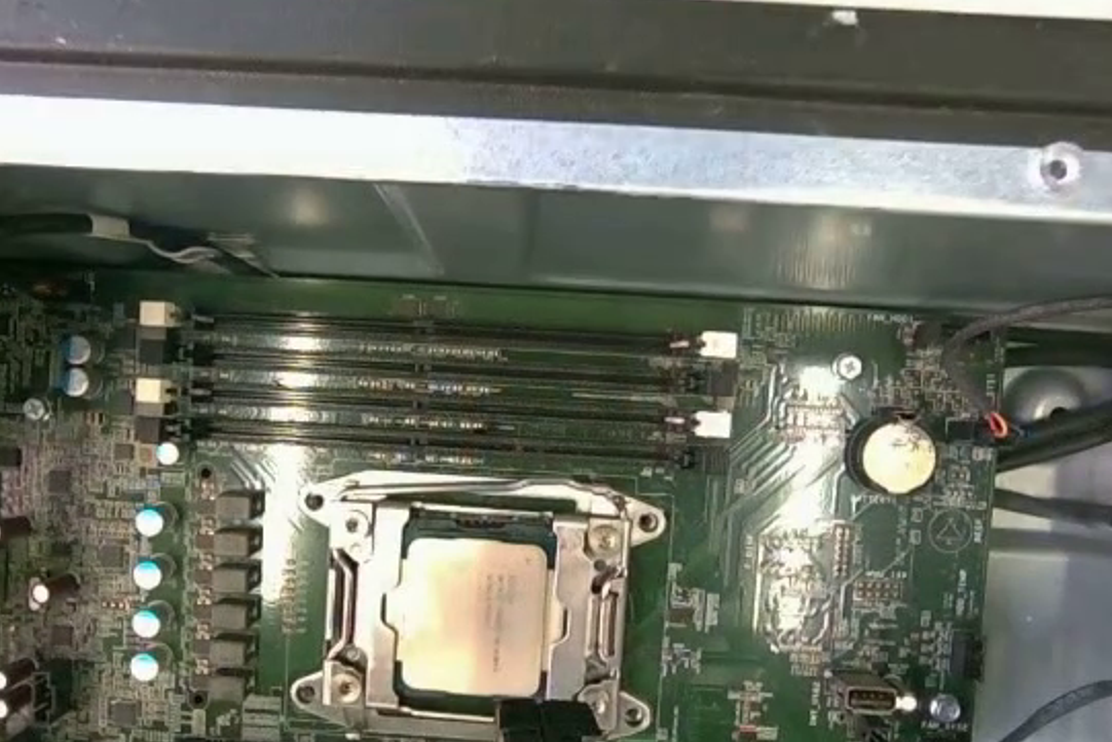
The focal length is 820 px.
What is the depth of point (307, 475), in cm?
23.4
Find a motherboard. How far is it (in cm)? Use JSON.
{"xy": [303, 521], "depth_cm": 23.5}
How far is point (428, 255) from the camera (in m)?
0.197
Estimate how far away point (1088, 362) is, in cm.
24.1
